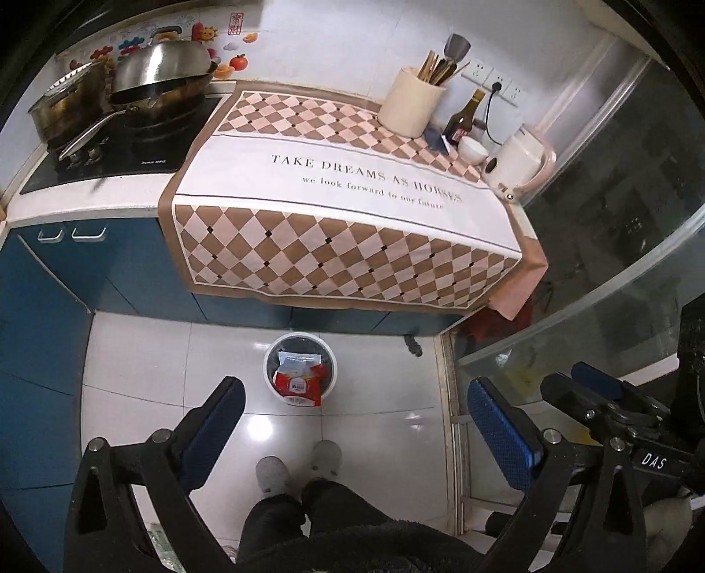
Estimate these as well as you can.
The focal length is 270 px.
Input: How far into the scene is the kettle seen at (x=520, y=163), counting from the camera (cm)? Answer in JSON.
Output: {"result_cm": 58.2}
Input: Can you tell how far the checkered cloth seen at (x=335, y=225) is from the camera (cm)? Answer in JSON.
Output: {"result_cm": 48.7}
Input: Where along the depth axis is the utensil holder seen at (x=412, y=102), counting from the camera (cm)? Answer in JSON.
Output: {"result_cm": 59.3}
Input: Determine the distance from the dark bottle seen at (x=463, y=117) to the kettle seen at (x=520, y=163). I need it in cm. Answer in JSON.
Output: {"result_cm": 26.7}
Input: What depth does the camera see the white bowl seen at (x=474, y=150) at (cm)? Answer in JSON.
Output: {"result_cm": 70.0}
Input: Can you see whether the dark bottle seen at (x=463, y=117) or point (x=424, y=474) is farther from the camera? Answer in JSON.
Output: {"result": "point (x=424, y=474)"}
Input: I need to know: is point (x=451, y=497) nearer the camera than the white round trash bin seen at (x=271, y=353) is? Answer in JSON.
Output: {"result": false}
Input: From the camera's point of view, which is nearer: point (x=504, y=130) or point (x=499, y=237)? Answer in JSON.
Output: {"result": "point (x=499, y=237)"}
